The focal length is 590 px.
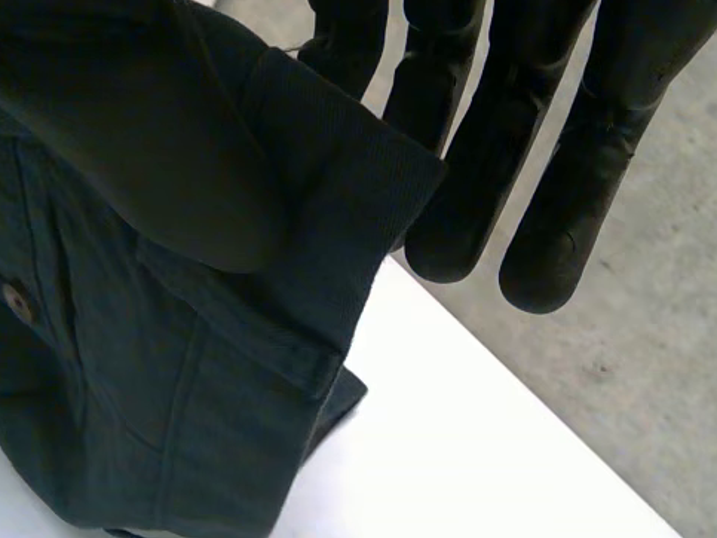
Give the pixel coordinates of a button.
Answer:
(20, 302)

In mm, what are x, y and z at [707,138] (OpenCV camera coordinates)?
(357, -133, 600)

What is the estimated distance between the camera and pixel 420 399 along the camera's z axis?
0.521 metres

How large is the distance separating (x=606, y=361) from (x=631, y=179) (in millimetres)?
204

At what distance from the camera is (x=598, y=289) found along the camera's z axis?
657mm

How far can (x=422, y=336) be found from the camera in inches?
24.58

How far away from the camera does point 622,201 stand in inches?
25.31

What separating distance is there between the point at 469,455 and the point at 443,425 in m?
0.033

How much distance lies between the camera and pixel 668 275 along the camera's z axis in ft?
2.036

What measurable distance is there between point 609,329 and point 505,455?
0.709 feet

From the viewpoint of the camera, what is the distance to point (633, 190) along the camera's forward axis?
0.638 m

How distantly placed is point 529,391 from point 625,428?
0.111 metres

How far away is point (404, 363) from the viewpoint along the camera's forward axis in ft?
1.824

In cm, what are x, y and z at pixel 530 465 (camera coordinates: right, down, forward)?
(16.3, 18.6, 54.4)

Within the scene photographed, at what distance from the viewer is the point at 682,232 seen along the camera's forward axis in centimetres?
61.3
